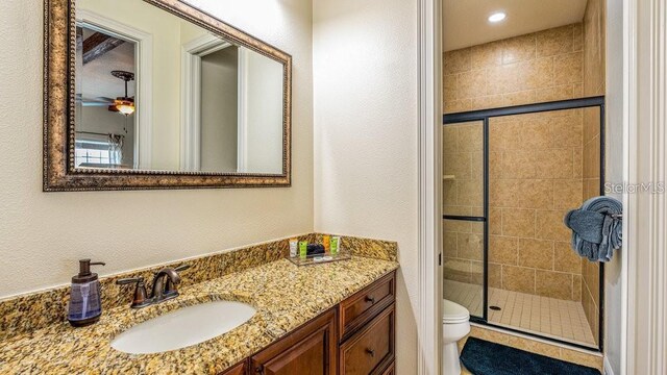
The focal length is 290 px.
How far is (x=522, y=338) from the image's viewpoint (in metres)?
2.33

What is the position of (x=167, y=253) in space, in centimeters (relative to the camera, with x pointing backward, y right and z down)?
(-112, -63, 25)

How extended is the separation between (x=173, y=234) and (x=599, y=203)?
1.69m

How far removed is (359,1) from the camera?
165 centimetres

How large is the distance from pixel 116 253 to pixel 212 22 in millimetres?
994

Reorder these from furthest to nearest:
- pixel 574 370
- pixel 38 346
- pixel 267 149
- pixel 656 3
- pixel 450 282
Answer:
pixel 450 282
pixel 574 370
pixel 267 149
pixel 656 3
pixel 38 346

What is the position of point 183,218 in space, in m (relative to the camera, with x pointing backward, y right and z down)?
(-1.18, -0.60, 0.12)

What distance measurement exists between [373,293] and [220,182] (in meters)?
0.84

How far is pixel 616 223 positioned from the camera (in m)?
1.11

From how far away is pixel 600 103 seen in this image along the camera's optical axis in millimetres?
2227

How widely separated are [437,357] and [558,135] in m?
2.56

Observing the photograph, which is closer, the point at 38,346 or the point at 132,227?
the point at 38,346

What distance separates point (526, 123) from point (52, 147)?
354 centimetres

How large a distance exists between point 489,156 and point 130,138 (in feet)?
10.3

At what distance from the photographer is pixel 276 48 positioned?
1.57m

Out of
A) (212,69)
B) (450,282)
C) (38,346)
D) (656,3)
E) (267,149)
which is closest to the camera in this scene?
(38,346)

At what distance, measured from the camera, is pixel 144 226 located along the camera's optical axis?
105 cm

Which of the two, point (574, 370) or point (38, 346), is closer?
point (38, 346)

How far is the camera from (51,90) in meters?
0.85

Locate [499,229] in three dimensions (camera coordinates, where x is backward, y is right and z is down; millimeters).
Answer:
(-3146, 1777, 451)

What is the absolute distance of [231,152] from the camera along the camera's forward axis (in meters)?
1.36

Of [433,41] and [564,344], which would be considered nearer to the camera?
[433,41]

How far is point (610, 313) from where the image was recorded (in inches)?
53.1
